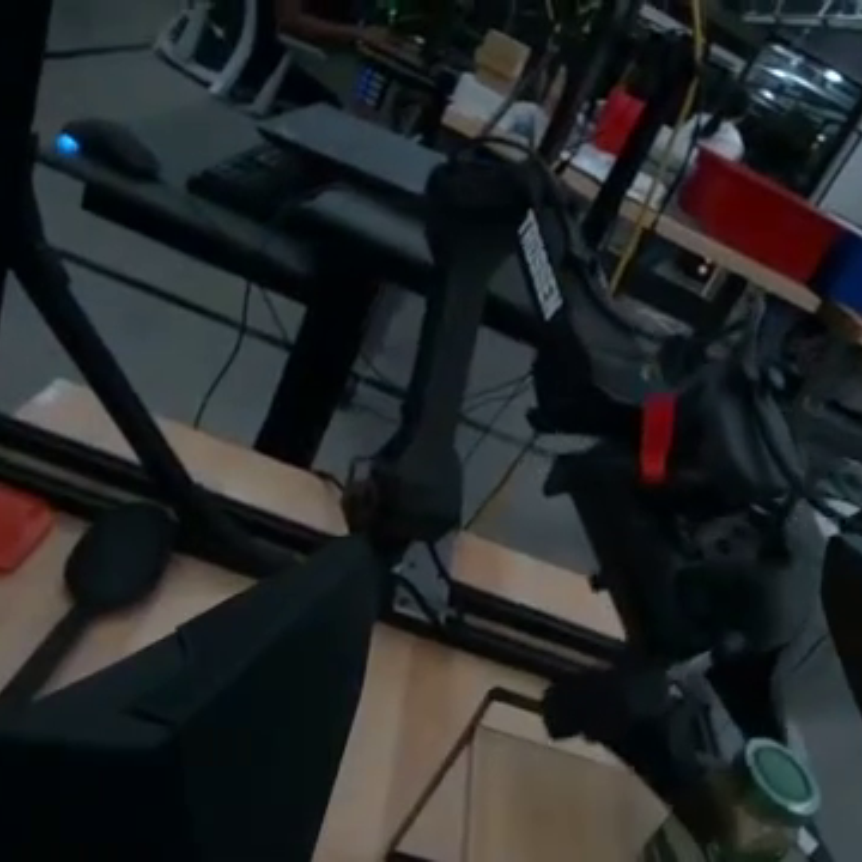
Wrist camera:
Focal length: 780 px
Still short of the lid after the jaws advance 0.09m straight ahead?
Yes.

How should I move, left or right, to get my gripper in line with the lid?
Right.

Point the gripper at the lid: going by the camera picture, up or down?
Down.

